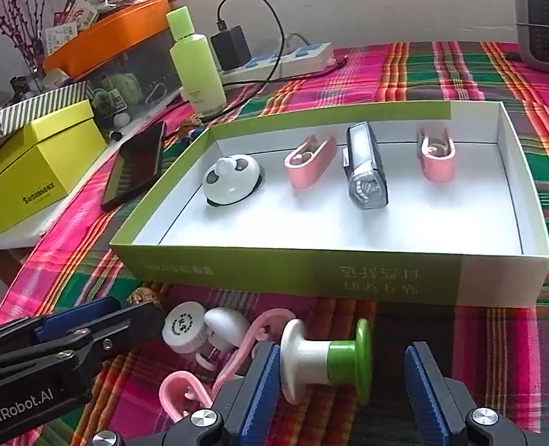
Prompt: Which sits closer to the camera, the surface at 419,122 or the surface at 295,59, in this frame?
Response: That would be the surface at 419,122.

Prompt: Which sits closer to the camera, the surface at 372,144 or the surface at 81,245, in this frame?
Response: That would be the surface at 372,144.

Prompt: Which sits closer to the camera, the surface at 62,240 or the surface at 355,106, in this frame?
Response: That would be the surface at 355,106.

